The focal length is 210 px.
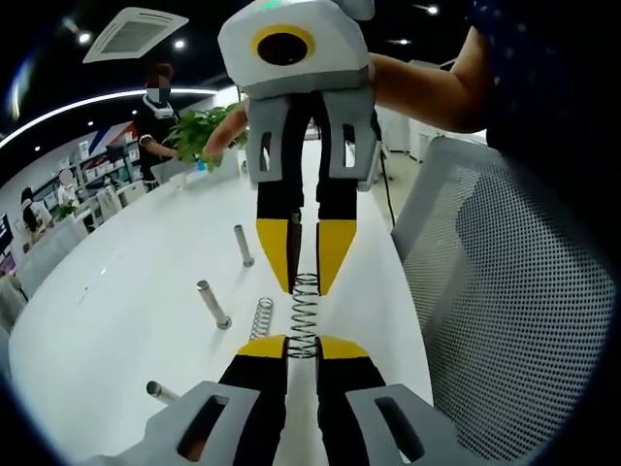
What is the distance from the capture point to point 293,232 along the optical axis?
0.122 m

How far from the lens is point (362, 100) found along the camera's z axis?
9.7cm

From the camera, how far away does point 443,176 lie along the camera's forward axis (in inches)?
8.40

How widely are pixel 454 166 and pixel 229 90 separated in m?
5.495

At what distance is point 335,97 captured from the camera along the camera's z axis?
0.100m

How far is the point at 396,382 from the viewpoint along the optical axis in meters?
0.119

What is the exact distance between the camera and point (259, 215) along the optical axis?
119 mm

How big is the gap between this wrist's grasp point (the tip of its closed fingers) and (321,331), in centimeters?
6.5

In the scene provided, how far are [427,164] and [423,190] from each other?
0.126 feet

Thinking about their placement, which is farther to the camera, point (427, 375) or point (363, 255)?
point (363, 255)

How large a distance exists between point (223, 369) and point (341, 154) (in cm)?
18.9

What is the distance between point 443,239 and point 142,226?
2.372 ft

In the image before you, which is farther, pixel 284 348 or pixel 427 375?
pixel 427 375

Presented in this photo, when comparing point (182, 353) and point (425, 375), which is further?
point (182, 353)

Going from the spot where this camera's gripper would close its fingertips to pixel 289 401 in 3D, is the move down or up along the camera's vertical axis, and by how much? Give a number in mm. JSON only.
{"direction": "down", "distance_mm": 64}

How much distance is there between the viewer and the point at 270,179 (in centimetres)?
11.7

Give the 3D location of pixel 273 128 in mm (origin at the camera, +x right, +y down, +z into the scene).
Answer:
(-21, -69, 113)

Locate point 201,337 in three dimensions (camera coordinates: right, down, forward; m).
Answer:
(-0.108, 0.100, 0.172)

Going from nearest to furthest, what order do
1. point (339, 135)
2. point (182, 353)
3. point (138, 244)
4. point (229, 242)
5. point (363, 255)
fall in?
point (339, 135) < point (182, 353) < point (363, 255) < point (229, 242) < point (138, 244)

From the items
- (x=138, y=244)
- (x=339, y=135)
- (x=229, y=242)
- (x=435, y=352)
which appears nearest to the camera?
(x=339, y=135)

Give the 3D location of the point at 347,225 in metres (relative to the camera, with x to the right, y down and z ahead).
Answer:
(0.022, -0.007, 0.108)

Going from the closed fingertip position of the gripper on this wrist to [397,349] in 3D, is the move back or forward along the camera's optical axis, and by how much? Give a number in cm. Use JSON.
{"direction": "forward", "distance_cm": 3.0}

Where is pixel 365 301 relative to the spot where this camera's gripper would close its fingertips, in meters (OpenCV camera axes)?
(0.057, 0.005, 0.082)

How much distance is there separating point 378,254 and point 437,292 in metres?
0.094

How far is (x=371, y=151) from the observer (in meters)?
0.101

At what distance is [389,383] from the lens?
12.0 cm

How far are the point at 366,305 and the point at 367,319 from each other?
0.060 ft
